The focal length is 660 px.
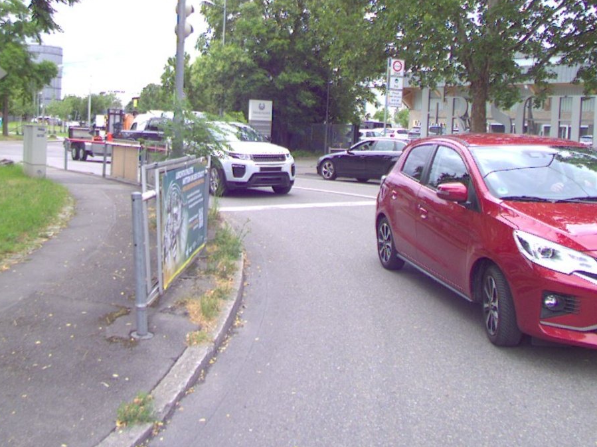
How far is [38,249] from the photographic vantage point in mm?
6717

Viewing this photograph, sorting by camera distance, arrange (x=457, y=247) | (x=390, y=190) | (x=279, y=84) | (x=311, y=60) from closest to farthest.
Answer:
(x=457, y=247) → (x=390, y=190) → (x=279, y=84) → (x=311, y=60)

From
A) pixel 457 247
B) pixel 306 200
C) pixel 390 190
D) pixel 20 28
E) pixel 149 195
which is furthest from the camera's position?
pixel 20 28

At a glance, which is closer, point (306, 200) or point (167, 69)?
point (306, 200)

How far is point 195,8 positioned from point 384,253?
4235mm

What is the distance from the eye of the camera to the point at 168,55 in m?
49.7

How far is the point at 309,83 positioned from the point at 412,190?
39.1 metres

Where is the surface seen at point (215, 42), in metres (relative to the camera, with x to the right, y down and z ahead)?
(-4.88, -10.27, 37.93)

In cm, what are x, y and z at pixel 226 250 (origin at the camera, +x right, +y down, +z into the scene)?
(-79, 28, 719)

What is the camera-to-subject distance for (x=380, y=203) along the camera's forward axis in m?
7.67

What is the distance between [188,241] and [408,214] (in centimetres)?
227

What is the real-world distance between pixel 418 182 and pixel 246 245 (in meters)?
2.60

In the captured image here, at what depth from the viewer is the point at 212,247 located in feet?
24.2

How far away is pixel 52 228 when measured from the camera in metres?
7.89

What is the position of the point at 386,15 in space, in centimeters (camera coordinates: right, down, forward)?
(376, -860, 2830)

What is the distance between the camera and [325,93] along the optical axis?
4726cm

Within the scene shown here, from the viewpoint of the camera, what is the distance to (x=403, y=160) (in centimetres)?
731

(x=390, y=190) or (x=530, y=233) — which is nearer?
(x=530, y=233)

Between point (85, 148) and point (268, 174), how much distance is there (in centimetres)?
1680

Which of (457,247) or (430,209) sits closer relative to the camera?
(457,247)

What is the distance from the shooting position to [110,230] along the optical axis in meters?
8.01

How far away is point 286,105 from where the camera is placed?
1546 inches

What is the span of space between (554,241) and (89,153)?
26.3 meters
